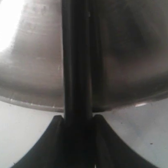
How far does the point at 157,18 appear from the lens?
0.366ft

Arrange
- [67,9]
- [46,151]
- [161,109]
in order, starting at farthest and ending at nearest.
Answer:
[161,109]
[67,9]
[46,151]

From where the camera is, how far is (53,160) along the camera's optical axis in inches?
3.09

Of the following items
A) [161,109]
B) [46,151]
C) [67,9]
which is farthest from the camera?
[161,109]

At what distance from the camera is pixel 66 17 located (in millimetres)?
106

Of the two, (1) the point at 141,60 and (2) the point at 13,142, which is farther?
(2) the point at 13,142

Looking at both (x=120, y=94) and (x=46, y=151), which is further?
(x=120, y=94)

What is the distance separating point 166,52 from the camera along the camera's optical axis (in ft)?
0.38

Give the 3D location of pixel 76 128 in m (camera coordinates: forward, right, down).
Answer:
(0.103, -0.004, 0.022)

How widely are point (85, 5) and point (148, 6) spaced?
0.03 m

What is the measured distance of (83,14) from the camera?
0.11 m

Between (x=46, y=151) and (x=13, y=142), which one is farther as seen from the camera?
(x=13, y=142)

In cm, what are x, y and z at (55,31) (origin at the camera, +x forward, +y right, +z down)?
(12.2, -1.7, -3.1)

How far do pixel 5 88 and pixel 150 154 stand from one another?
0.355 feet

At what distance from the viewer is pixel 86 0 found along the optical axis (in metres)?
0.11

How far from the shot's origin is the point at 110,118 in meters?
0.14

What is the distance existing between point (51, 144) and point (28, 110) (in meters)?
0.07

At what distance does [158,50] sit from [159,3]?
0.081ft

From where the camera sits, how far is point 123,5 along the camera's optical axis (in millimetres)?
112

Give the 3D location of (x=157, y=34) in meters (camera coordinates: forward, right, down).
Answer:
(0.114, 0.040, -0.027)

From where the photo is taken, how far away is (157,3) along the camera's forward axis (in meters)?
0.11

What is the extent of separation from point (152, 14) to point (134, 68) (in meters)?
0.03
